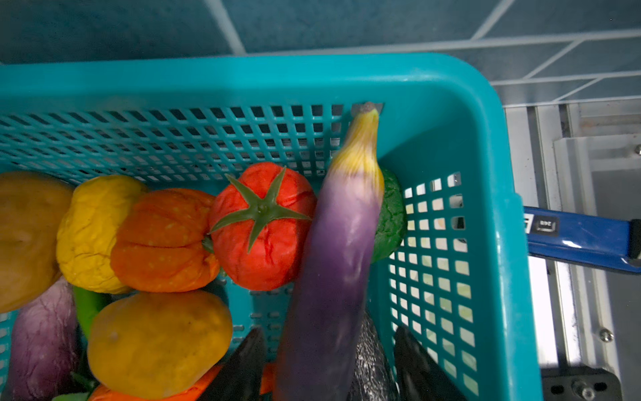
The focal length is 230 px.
1. With only rightward moves allowed in the camera's view, which of the lemon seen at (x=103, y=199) or the purple eggplant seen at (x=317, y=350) should be moved to close the gap between them?
The lemon.
2. If this photo were mirrored horizontally, would the purple eggplant appear to the right or left of the lemon?
Left.
